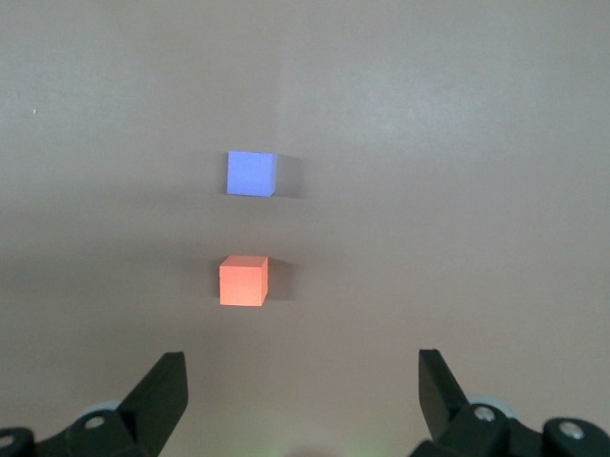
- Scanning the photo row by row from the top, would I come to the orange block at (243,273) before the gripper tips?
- yes
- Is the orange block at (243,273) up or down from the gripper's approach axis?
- down
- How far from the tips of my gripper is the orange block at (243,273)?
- about 435 mm
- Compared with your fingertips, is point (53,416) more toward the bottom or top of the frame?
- bottom
